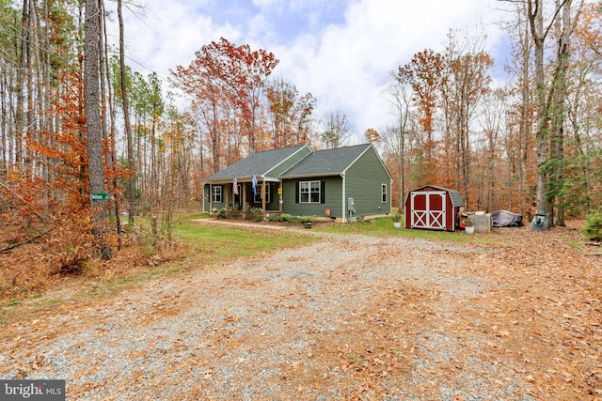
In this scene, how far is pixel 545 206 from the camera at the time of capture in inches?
440

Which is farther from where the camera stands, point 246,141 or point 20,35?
point 246,141

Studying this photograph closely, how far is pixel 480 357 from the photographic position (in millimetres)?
2691

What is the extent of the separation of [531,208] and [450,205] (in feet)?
18.8

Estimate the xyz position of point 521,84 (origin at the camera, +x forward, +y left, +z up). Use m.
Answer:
(14.79, -12.76, 6.69)

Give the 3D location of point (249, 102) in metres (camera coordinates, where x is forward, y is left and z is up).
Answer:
(24.30, 4.87, 9.29)

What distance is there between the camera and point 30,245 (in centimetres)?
829

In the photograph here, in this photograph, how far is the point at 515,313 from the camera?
12.0 ft

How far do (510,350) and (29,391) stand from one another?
480cm

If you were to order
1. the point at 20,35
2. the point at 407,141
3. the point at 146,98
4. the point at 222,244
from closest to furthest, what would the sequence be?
1. the point at 222,244
2. the point at 20,35
3. the point at 146,98
4. the point at 407,141

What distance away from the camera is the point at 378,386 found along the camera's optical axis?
230 centimetres

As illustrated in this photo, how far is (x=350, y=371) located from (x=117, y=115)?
903 inches

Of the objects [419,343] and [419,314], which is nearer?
[419,343]

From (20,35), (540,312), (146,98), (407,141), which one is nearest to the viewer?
(540,312)

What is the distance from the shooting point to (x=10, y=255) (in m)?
7.18

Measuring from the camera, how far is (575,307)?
3811 millimetres

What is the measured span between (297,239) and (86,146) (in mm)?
7164

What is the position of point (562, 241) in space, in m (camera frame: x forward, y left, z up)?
(8.64, -8.82, -1.40)

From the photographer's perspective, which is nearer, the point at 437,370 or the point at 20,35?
the point at 437,370

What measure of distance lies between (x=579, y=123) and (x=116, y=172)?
17373 millimetres

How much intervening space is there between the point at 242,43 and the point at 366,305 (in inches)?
981

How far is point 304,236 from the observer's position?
1098 centimetres

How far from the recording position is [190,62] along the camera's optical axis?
22562 millimetres
